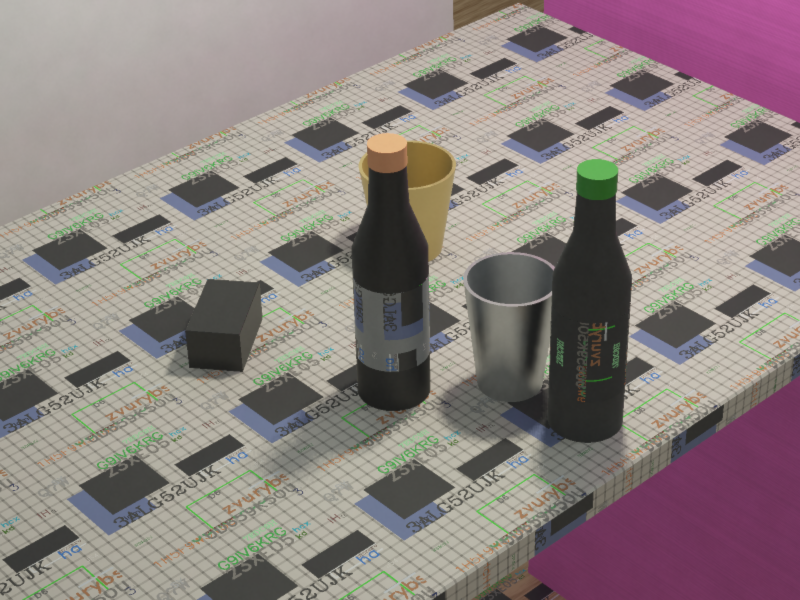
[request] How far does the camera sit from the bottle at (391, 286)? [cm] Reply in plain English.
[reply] Its depth is about 134 cm.
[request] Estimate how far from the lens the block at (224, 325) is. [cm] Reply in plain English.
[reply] That's 145 cm.
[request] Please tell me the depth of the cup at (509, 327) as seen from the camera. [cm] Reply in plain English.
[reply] Approximately 137 cm.
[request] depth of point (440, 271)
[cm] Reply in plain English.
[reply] It's 158 cm away.
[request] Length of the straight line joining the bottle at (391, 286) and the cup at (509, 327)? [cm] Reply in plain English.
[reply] Looks like 10 cm.
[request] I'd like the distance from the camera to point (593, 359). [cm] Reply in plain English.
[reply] About 133 cm from the camera.
